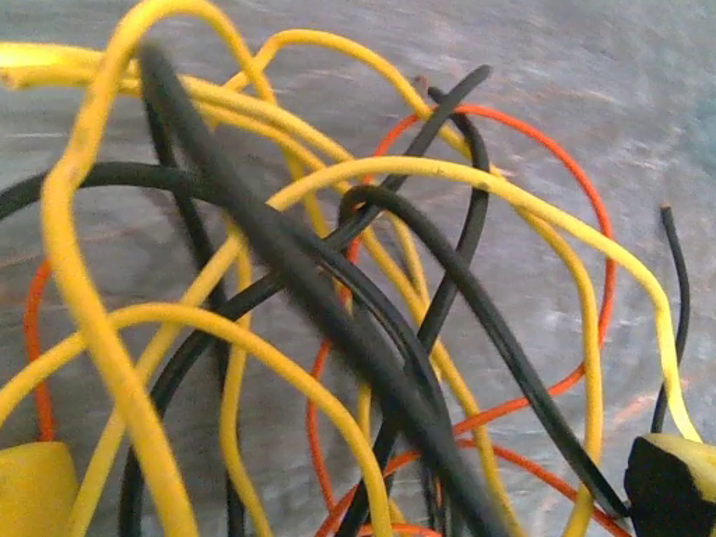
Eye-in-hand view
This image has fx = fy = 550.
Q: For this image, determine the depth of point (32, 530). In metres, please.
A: 0.080 m.
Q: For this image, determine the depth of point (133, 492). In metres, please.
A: 0.092 m.
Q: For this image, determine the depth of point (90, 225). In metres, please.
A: 0.098 m.
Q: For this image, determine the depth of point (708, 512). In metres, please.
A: 0.074 m.
